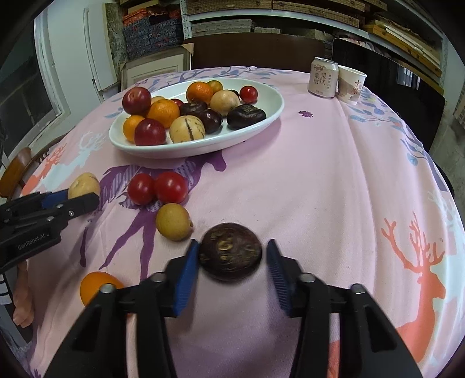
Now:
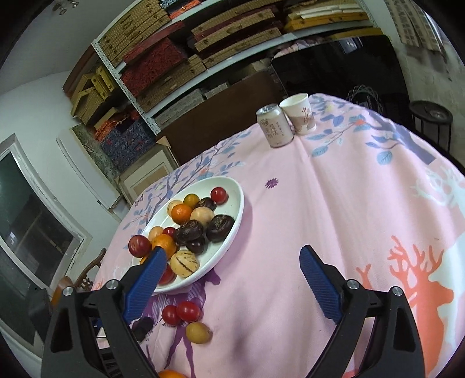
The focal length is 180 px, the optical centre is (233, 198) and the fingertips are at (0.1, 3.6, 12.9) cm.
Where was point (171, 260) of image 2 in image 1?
[175, 121]
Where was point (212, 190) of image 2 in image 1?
[244, 87]
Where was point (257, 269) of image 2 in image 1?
[277, 172]
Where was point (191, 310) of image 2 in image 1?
[177, 186]
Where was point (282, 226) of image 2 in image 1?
[312, 149]
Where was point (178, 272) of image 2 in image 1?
[175, 138]
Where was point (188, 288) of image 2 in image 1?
[177, 162]
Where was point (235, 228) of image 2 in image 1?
[263, 124]
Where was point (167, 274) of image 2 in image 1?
[157, 138]
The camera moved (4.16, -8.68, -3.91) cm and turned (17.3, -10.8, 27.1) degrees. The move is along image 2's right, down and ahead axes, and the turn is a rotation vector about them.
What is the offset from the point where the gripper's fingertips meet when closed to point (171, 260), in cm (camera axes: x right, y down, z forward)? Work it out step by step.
In image 1: (175, 121)
Lens distortion: too large to triangulate
Estimated depth ≈ 23.4 cm
Right of the camera ≈ -8.9 cm
Down from the camera ≈ 8.7 cm
Offset = (right, down, depth) − fingertips = (-8.9, 8.7, 23.4) − (0.1, 3.6, 12.9) = (-9.0, 5.1, 10.5) cm
Between the fingers? no
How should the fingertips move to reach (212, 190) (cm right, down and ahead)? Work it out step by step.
In image 1: (244, 87)
Lens distortion: too large to triangulate
Estimated depth ≈ 32.7 cm
Right of the camera = (x − centre x) × depth ÷ focal length = (212 − 233) × 32.7 ÷ 180 = -3.8 cm
Down from the camera = (y − centre y) × depth ÷ focal length = (190 − 198) × 32.7 ÷ 180 = -1.5 cm
Offset = (right, down, depth) − fingertips = (-3.8, -1.5, 32.7) − (0.1, 3.6, 12.9) = (-3.9, -5.1, 19.8) cm
Between the fingers? no
